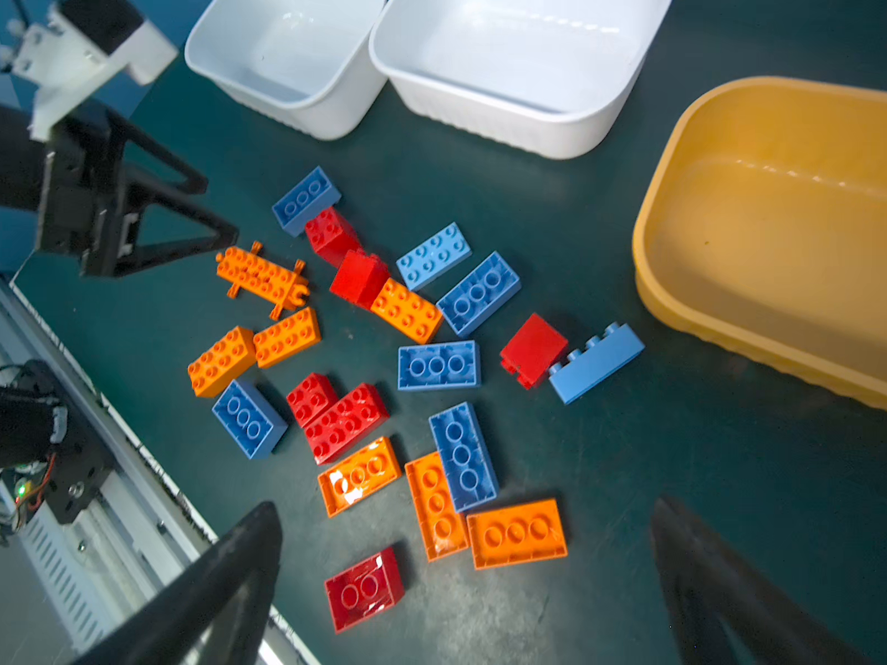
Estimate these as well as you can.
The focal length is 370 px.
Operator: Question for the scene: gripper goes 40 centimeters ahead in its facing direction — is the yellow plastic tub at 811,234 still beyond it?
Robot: No.
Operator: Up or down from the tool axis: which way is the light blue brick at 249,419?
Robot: Down.
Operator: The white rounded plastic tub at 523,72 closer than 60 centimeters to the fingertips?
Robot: Yes.
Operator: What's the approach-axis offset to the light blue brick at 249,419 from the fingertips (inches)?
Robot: 7.8 inches.
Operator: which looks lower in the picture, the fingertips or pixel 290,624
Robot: Pixel 290,624.
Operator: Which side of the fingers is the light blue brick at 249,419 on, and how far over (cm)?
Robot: Left: 18.5 centimeters.
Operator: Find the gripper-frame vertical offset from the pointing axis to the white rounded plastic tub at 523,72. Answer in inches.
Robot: Up: 5.0 inches.
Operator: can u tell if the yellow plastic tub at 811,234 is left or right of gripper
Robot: Right.
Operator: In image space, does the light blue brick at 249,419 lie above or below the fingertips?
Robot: Above.
